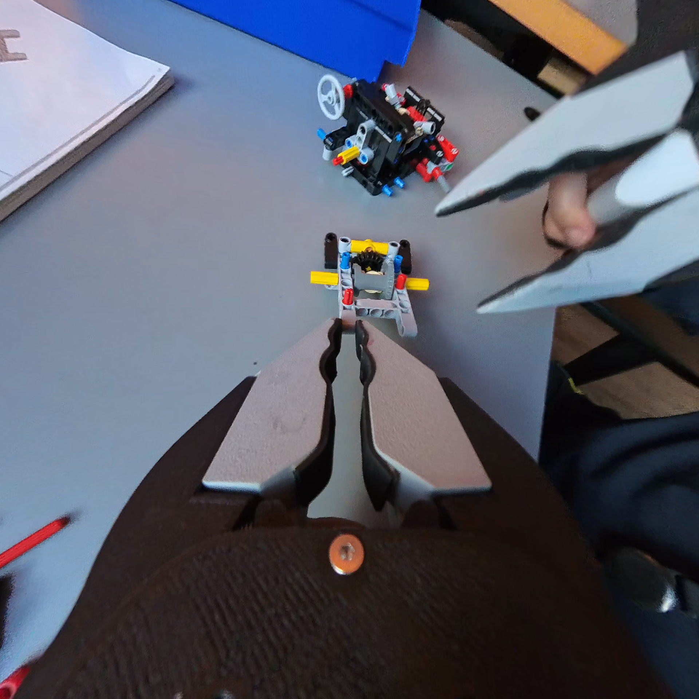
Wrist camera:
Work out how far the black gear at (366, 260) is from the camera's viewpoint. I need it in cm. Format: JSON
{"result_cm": 17.7}
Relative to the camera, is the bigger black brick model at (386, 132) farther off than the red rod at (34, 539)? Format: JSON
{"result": true}
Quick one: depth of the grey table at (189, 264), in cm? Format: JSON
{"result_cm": 17.5}
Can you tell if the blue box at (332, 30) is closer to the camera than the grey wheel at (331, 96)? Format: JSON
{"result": false}
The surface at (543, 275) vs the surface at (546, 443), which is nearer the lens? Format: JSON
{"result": "surface at (543, 275)"}
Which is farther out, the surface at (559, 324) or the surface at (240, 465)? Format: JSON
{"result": "surface at (559, 324)"}
